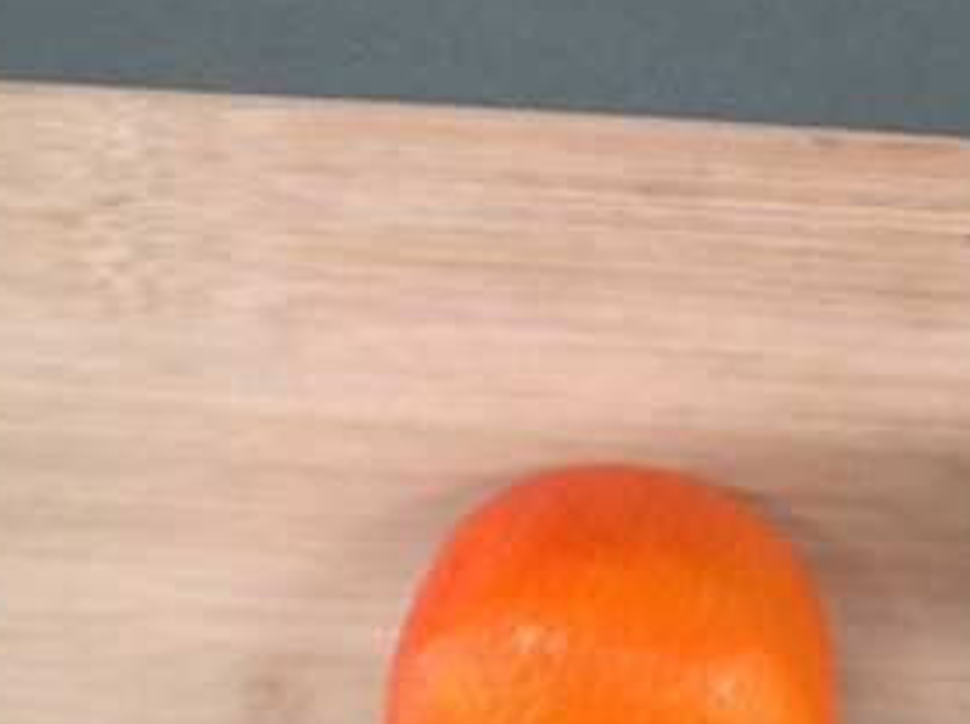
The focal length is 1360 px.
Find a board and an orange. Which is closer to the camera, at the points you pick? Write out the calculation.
Board: pixel (54, 428), depth: about 22.1 cm
Orange: pixel (614, 659), depth: about 17.3 cm
Compare the depths: 17.3 < 22.1
Closer: orange
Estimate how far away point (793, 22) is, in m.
0.21
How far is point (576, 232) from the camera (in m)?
0.21
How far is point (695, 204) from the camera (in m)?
0.21
